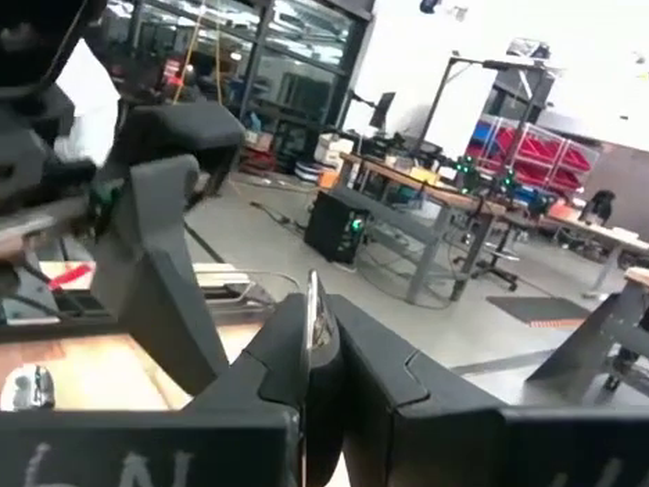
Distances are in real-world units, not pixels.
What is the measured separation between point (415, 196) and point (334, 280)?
1.254m

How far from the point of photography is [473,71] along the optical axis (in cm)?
446.4

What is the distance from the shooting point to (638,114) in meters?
5.165

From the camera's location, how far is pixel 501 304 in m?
3.987

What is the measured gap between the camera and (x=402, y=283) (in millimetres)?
3722

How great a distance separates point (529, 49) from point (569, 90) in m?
0.697

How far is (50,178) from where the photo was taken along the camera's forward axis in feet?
0.415

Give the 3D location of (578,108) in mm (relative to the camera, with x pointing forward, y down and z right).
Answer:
(5459, -1557, 2926)

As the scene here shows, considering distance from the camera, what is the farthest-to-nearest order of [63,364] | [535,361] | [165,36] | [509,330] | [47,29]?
[165,36] → [509,330] → [535,361] → [63,364] → [47,29]

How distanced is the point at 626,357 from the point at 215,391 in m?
3.363

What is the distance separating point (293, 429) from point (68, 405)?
428mm

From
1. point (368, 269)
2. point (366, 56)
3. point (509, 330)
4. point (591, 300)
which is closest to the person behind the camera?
point (509, 330)

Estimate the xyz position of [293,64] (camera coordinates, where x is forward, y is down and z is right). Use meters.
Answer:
(5.347, -2.137, -0.380)

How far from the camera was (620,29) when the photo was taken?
5009mm

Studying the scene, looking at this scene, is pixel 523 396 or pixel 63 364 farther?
pixel 523 396

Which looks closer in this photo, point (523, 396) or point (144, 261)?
point (144, 261)

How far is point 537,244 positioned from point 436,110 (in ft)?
10.368

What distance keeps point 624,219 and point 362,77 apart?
3.399m

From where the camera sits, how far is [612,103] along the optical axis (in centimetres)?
529.4

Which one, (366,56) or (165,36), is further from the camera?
(366,56)

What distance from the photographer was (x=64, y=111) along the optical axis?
0.129 metres

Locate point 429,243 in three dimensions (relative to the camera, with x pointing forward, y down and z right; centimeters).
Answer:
(341.1, -0.1, 76.1)

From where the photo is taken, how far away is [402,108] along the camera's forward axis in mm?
5041
